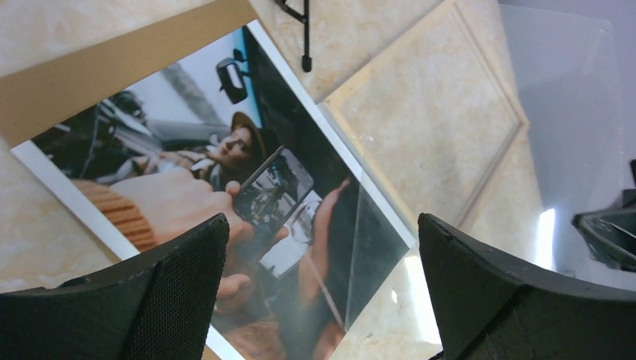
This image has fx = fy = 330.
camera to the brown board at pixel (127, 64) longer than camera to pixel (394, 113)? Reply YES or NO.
NO.
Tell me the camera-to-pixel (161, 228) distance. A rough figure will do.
34 cm.
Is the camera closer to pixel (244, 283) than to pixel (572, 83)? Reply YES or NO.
YES.
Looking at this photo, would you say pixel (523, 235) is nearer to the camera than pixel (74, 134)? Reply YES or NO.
NO.
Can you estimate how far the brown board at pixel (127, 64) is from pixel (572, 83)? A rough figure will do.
86 cm.
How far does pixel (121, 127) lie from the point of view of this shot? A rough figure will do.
33 cm.
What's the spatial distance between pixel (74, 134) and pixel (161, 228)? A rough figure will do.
12 cm.
